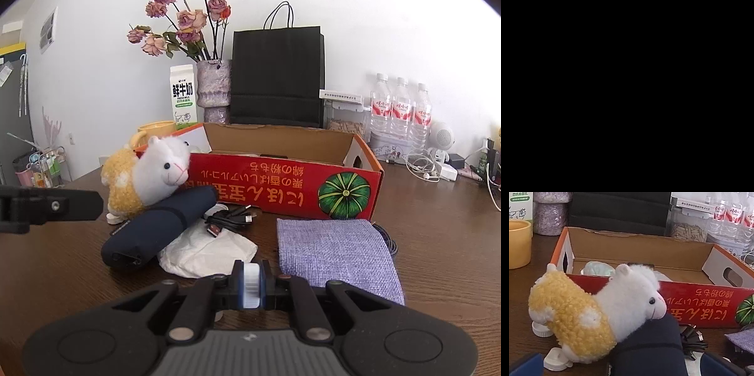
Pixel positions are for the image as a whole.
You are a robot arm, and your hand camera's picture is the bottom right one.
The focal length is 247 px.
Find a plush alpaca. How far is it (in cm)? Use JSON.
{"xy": [597, 312], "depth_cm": 22.8}
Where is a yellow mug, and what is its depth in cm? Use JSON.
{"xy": [510, 248], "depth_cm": 41.1}
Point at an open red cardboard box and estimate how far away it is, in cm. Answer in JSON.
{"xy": [706, 303], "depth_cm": 31.7}
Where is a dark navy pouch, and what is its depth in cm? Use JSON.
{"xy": [646, 369], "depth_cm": 20.9}
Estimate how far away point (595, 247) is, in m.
0.498
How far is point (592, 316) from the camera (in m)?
0.225
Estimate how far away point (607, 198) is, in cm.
61.2
